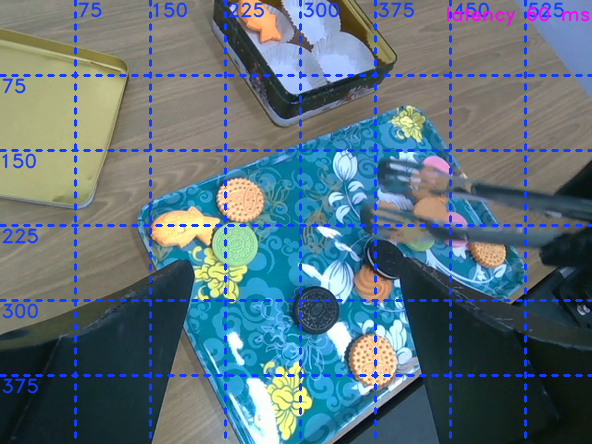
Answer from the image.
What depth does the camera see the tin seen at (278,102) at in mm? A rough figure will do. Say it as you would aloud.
Three hundred eighty-seven millimetres.

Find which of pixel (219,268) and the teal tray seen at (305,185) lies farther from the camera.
The teal tray seen at (305,185).

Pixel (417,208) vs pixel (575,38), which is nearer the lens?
Pixel (417,208).

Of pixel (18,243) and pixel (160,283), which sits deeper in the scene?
Pixel (18,243).

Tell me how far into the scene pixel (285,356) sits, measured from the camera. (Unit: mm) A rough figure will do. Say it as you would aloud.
Three hundred thirty-two millimetres.

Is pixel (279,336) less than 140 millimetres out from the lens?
No.

